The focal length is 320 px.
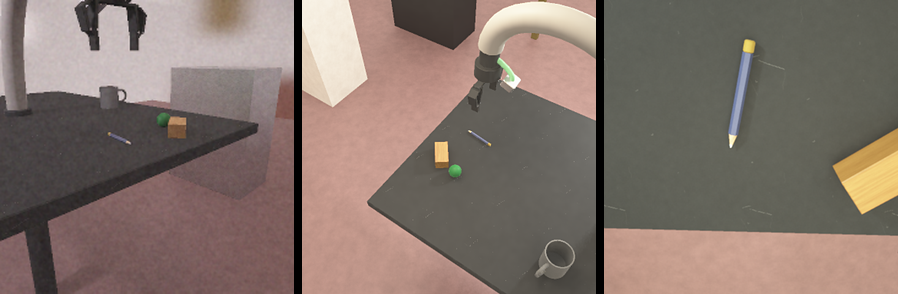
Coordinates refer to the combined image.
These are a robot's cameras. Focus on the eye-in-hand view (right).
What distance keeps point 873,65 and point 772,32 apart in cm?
9.4

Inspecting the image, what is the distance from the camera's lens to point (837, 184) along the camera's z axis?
0.326 m

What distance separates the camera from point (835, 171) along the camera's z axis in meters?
0.321

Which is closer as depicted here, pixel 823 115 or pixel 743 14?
pixel 743 14

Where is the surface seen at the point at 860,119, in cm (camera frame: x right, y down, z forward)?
(10.4, -2.6, 29.8)

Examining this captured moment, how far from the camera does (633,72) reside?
0.916 feet

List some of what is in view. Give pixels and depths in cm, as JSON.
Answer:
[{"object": "pencil", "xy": [741, 89], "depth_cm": 27.7}, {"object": "block", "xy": [888, 167], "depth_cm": 28.0}]

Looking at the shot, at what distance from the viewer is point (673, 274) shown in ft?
4.842

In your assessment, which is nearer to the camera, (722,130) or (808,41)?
(808,41)

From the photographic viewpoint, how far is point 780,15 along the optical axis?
0.858 feet

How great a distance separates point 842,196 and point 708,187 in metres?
0.140

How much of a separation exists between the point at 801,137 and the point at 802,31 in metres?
0.096

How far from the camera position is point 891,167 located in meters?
0.280

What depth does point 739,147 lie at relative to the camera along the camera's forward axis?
30.9 centimetres

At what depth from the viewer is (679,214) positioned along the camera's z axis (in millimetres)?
339

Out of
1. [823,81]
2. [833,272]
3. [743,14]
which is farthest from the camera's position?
[833,272]

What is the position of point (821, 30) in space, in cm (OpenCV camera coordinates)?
(6.0, -9.8, 26.6)

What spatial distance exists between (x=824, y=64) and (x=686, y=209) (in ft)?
0.657
